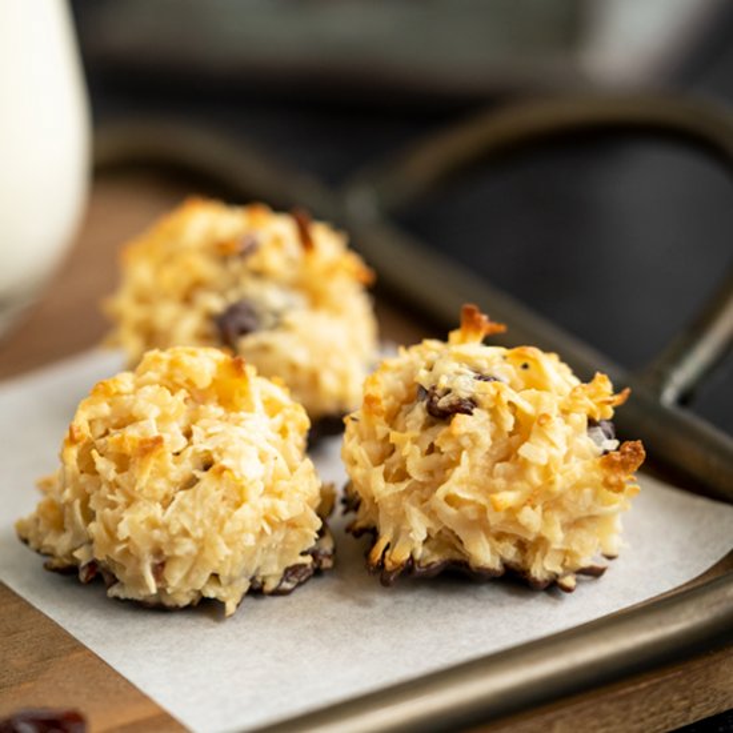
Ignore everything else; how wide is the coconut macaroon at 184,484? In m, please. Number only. 0.046
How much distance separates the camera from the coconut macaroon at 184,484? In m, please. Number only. 0.319
